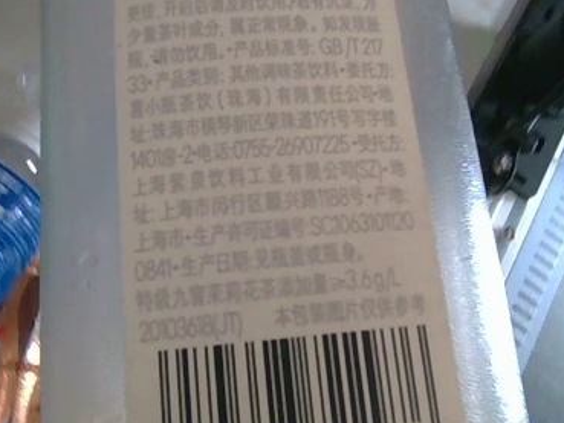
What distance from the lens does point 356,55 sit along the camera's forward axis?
0.250 ft

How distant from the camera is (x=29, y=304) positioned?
295mm

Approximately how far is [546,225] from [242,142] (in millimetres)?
420

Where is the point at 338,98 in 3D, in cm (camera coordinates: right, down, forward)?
(0.7, -1.4, 7.4)

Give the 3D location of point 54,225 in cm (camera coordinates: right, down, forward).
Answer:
(-2.6, 0.2, 7.1)

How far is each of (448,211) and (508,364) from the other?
0.019m

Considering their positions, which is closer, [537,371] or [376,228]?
[376,228]

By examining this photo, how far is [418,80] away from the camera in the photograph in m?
0.077

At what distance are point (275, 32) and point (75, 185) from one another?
3.1 cm

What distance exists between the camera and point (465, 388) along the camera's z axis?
0.207ft

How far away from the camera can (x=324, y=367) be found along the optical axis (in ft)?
0.204

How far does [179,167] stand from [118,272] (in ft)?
0.045

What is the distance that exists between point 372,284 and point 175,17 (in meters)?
0.041

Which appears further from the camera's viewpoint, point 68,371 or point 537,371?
point 537,371

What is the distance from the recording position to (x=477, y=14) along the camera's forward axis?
0.471 metres

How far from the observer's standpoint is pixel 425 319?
2.56 inches

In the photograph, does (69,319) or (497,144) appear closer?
(69,319)

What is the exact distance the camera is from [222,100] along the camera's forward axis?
2.85 inches

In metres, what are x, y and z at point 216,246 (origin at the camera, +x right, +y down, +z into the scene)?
(-0.007, 0.004, 0.066)

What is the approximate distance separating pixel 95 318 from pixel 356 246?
0.097 ft

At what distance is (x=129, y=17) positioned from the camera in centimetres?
7.6
